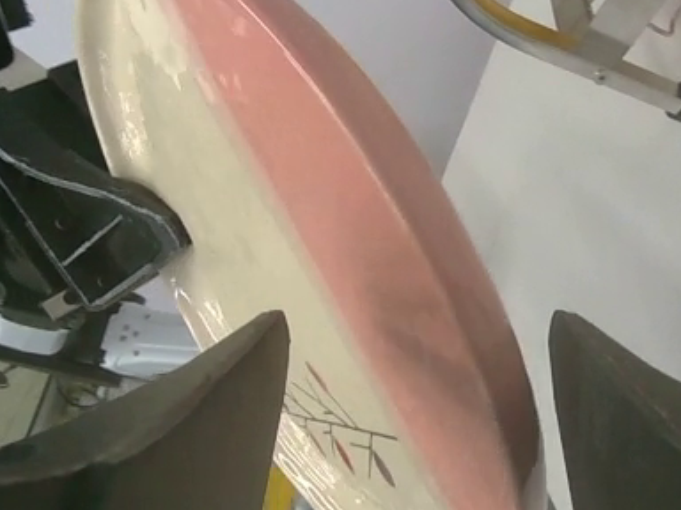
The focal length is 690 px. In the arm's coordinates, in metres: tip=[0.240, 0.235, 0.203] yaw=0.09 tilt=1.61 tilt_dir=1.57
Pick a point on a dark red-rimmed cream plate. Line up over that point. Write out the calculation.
Dark red-rimmed cream plate: at (408, 386)
Spot straight below the gripper: right of the picture
Error right in the picture ≈ 0.000 m
Error up in the picture ≈ -0.015 m
Picture right, in the arm's axes = (cos(yaw), sin(yaw)) = (cos(0.09), sin(0.09)) = (0.996, 0.090)
Picture up, in the arm's axes = (-sin(yaw), cos(yaw)) = (-0.090, 0.996)
Move = error right × picture right + error up × picture up = 0.000 × (0.996, 0.090) + (-0.015) × (-0.090, 0.996) = (0.001, -0.015) m
Goal = tip + move = (0.240, 0.235) + (0.001, -0.015) = (0.241, 0.220) m
Length of the move = √(0.001² + (-0.015)²) = 0.015 m
Already lined up (within 0.02 m)? 0.015 < 0.02, so yes
